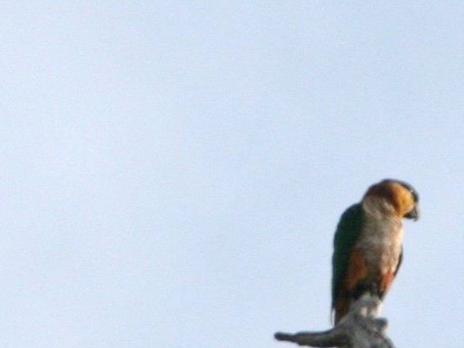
- How far does the camera sit from point <342, 252>? [feet] Roughly is fine. Use a full sentence.
- The photo places point <342, 252> at a depth of 10 feet.
- What is the distance between the camera and the parrot? [feet] Roughly is fine. Use a full sentence.
- Along the camera's viewing axis, the parrot is 10 feet out.
- Estimate the distance between the camera and point <362, 324>. [feet] Roughly is fine. Use a full sentence.
- The estimated depth of point <362, 324> from the camera is 7 feet.
- Find the real distance, not the image one, between point <362, 324> and the parrot @ <370, 243>. [feet] Roughly is fine. Use a full sentence.
- distance from point <362, 324> to the parrot @ <370, 243> is roughly 2 feet
- what depth is point <372, 267> at
[feet] Roughly is fine. Use a full sentence.
- From the viewpoint of this photo, point <372, 267> is 10 feet away.
